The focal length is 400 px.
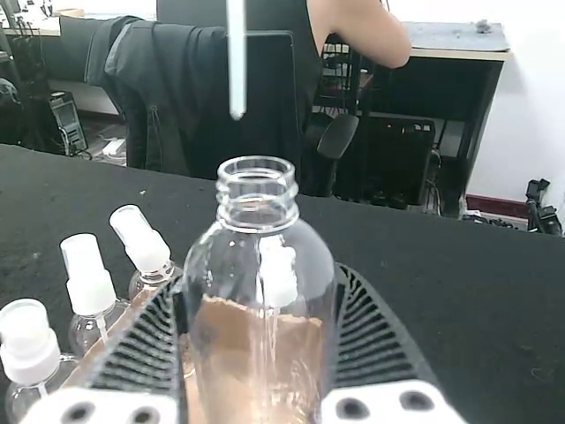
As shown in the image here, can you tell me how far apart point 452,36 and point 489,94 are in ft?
0.856

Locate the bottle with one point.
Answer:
[256, 221]

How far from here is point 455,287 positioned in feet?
1.171

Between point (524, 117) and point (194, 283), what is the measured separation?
1729 mm

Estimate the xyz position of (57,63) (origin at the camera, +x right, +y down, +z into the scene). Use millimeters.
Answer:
(-1007, -666, 1838)

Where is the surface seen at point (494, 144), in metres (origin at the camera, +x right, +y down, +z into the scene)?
(0.863, -0.256, 1.600)

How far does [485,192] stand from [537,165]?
0.213 m

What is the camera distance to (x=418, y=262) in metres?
0.383

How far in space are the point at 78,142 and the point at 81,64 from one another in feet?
4.650

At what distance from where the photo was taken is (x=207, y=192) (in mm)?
488

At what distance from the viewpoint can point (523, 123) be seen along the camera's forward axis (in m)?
1.517

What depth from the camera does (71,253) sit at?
0.671 feet

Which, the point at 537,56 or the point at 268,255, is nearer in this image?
the point at 268,255

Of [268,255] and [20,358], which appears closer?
[268,255]

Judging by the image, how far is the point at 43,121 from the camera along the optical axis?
1773 millimetres

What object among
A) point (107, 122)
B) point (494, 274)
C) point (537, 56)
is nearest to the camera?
point (494, 274)

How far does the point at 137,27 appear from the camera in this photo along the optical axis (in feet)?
2.075

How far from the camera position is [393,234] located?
1.366ft
